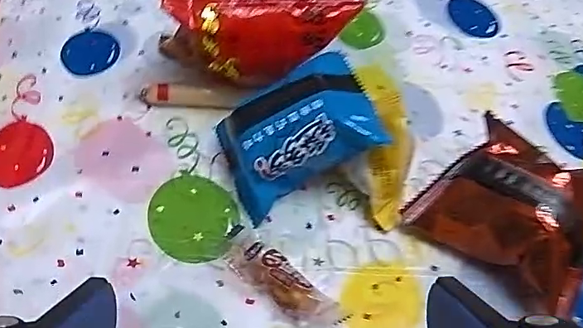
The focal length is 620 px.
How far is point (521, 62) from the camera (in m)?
0.414
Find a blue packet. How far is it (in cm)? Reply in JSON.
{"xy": [313, 120], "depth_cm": 28.9}
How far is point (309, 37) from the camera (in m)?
0.319
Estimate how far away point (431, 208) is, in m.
0.298
